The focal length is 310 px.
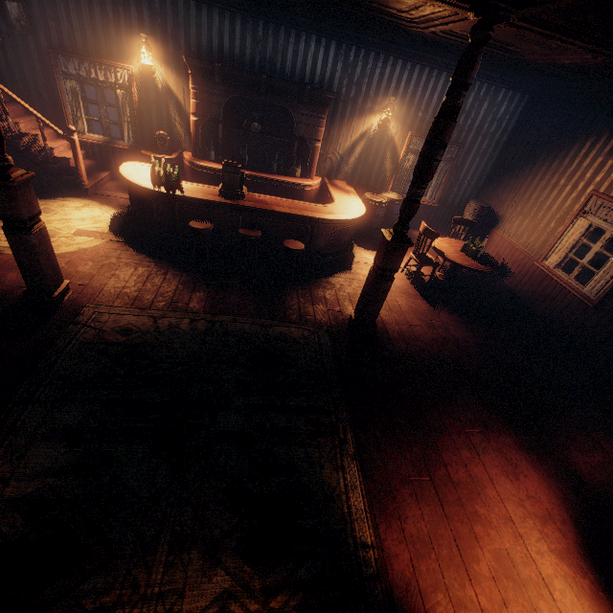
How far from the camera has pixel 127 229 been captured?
6.04 metres

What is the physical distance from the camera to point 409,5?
11.5 feet

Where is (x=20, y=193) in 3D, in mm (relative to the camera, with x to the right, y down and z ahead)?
(-3050, -1201, 3270)

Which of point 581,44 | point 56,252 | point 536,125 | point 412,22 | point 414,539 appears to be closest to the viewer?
point 414,539

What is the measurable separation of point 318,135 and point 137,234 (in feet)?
15.3

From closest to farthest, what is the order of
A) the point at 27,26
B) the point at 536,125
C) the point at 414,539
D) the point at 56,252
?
the point at 414,539 → the point at 56,252 → the point at 27,26 → the point at 536,125

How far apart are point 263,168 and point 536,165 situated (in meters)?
6.46

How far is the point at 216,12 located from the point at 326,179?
3.95 meters

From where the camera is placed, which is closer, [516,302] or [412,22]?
[412,22]

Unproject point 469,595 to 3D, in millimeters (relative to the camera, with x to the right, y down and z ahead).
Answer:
(1364, 2413, 2561)

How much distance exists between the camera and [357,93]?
718cm

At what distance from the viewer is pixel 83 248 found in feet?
17.1

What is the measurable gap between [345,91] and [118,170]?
5.89m

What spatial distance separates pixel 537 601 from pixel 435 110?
893cm

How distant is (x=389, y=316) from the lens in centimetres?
550

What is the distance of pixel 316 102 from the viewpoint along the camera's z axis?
686cm

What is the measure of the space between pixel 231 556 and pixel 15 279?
468 centimetres

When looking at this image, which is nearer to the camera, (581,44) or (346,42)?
(581,44)

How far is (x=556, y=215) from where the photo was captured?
658 centimetres

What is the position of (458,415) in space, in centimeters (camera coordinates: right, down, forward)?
(200, 143, 404)

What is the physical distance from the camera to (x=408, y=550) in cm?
273

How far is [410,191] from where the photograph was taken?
370 centimetres

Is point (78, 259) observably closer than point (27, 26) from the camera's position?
Yes
